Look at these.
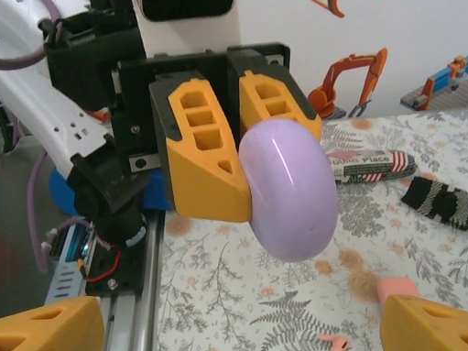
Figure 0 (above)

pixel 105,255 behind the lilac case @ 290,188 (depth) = 372 mm.
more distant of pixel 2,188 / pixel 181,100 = Pixel 2,188.
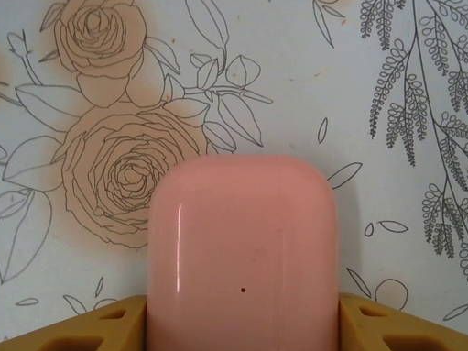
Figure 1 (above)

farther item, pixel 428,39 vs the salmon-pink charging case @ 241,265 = Pixel 428,39.
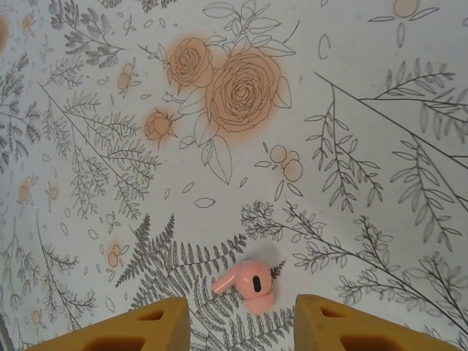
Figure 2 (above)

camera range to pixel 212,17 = 192 mm.
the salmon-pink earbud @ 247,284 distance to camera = 149 mm.
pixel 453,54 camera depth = 128 mm.
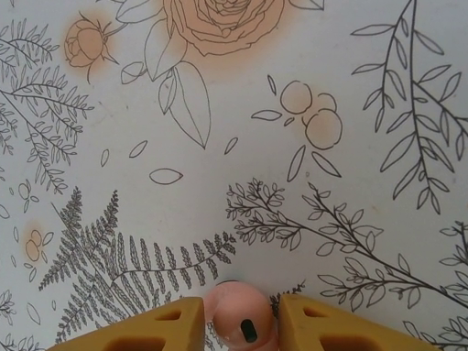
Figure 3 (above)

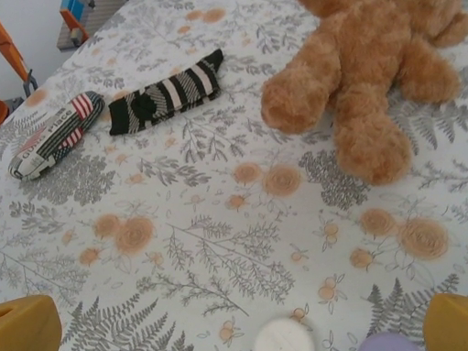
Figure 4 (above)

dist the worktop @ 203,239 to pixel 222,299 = 67 mm.
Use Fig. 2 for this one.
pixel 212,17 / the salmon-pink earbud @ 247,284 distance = 137 mm.
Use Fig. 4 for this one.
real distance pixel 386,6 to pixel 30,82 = 638 mm.
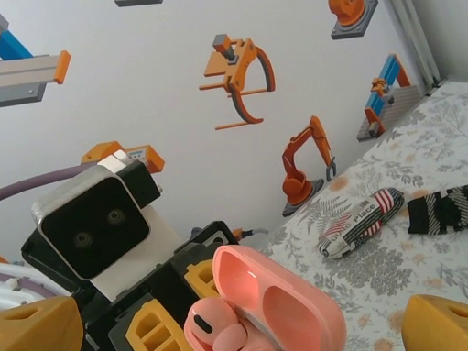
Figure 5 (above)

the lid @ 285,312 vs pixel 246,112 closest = The lid @ 285,312.
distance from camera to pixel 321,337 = 96 mm.
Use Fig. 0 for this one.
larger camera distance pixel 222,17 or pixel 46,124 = Pixel 46,124.
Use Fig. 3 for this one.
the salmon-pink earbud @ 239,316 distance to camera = 89 mm.
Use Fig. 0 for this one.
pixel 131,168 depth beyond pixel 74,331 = 122 mm.
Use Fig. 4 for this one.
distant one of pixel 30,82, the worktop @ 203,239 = Pixel 30,82.
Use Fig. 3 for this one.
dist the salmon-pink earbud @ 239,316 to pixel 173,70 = 71 mm.
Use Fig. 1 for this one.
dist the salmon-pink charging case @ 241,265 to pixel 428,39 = 84 mm.
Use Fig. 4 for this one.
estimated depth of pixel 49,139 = 488 mm.
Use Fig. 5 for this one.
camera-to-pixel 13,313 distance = 81 mm.
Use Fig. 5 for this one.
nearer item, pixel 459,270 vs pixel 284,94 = Pixel 459,270.
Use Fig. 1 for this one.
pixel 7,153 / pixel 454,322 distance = 131 mm.
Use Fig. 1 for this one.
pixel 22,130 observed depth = 101 mm.
